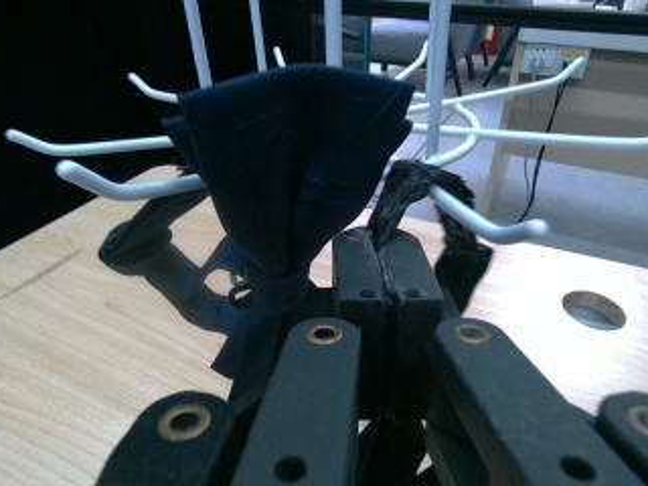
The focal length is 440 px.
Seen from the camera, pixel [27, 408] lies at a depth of 11.8 in.
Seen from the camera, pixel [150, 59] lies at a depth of 50.6 in.
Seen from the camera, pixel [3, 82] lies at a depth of 38.9 in.
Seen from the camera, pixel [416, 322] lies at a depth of 3.1 in.
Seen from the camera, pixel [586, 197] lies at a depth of 72.6 in.
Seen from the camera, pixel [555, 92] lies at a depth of 49.4 in.
